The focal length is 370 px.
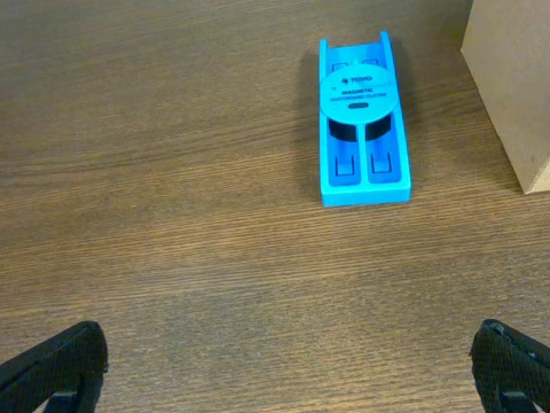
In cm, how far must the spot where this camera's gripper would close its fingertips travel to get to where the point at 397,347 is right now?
11.2

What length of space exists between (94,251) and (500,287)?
0.246m

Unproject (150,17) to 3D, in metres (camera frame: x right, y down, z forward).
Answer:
(-0.128, -0.194, 0.388)

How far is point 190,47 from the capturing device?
347 mm

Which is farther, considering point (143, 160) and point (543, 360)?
point (143, 160)

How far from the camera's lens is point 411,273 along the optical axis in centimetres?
20.1

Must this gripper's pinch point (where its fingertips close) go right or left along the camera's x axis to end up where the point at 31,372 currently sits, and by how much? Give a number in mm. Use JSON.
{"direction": "left", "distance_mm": 49}

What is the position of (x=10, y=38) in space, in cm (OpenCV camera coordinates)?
(-29.1, -18.6, 42.3)

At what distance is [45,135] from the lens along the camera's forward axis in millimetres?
324

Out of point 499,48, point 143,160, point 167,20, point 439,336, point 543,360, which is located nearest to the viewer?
point 543,360

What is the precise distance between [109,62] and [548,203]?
0.377m

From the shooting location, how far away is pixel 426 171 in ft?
0.757

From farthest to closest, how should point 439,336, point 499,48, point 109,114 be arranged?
1. point 109,114
2. point 499,48
3. point 439,336

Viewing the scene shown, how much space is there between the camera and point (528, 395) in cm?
7.2

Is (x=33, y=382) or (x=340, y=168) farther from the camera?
(x=340, y=168)

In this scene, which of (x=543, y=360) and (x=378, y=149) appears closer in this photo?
(x=543, y=360)

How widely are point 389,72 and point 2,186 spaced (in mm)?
306

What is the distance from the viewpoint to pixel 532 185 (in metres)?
0.200

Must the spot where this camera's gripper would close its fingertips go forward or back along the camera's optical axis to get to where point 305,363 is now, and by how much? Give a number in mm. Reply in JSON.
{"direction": "forward", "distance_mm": 94}

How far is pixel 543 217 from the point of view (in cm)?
20.0

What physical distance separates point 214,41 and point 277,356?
0.922 ft

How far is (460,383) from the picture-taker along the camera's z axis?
0.170 m

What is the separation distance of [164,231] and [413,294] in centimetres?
15.9

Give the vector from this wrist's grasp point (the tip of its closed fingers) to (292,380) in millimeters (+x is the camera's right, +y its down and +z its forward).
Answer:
(5, 54, 92)

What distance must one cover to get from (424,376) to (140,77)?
32.2 centimetres

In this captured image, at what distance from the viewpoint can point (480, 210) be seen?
0.210m

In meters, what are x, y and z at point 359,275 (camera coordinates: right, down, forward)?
(0.047, 0.039, 0.206)
